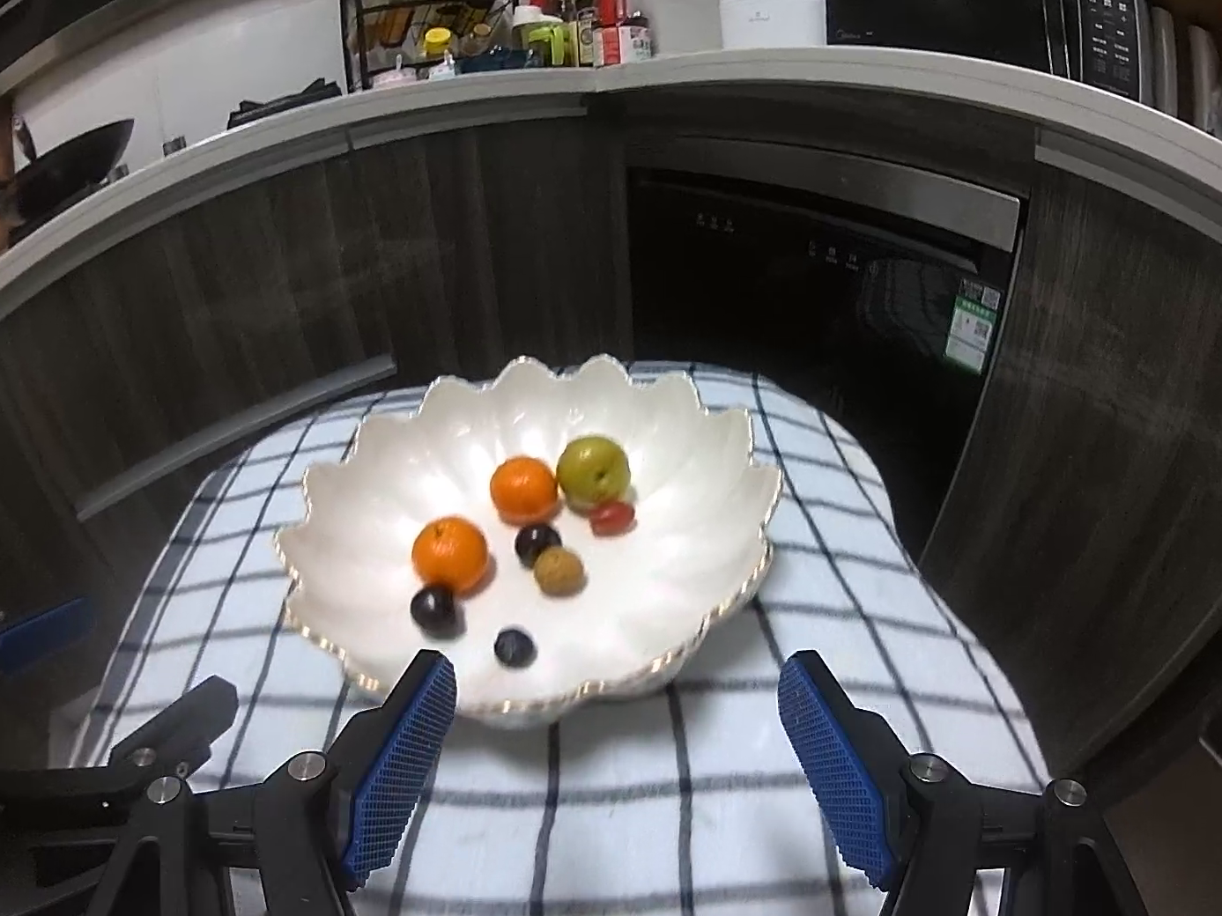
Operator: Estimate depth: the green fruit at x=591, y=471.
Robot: 0.333 m
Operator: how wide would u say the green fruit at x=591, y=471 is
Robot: 0.045 m
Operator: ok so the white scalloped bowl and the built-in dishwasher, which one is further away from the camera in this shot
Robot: The built-in dishwasher
